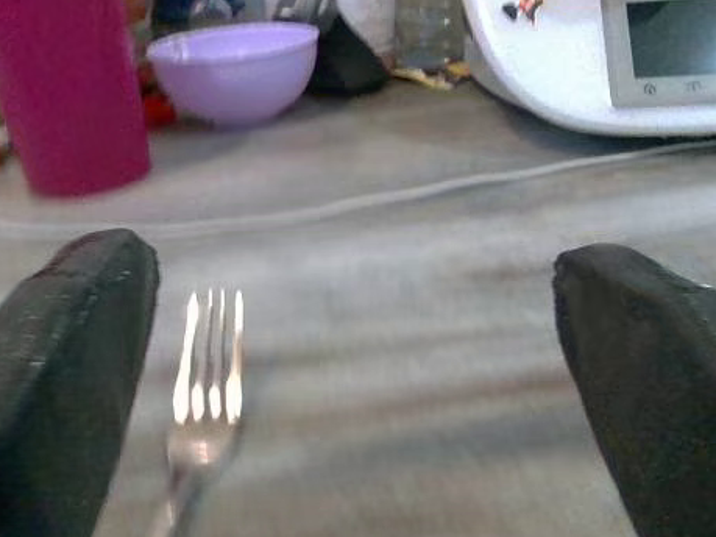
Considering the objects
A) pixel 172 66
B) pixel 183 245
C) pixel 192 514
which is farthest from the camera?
pixel 172 66

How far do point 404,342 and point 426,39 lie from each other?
453 millimetres

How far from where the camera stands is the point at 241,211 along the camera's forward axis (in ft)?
1.197

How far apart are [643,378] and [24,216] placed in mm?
393

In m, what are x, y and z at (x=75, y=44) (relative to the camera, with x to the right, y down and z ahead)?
(-0.166, -0.132, 0.356)

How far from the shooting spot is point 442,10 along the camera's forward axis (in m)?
0.609

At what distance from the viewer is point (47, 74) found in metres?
0.358

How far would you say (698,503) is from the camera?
7.1cm

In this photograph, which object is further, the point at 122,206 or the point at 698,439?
the point at 122,206

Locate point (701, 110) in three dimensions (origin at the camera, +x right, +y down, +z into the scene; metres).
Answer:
(0.203, -0.094, 0.383)

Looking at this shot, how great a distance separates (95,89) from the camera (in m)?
0.376

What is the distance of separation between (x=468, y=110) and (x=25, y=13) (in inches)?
12.68

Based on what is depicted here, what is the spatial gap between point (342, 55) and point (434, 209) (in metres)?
0.261

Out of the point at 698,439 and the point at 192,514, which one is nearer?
the point at 698,439

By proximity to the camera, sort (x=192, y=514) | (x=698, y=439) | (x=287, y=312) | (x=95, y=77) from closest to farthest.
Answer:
(x=698, y=439), (x=192, y=514), (x=287, y=312), (x=95, y=77)

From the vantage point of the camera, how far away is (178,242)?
33.5 cm

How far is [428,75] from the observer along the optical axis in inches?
23.21

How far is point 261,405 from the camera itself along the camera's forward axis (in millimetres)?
218

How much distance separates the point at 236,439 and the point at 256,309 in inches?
3.00

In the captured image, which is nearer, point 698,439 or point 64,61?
point 698,439

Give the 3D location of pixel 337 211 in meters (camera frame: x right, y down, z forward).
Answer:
(-0.012, -0.032, 0.356)

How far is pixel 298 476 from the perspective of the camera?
0.190 meters

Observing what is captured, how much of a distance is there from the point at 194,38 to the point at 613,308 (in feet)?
1.728
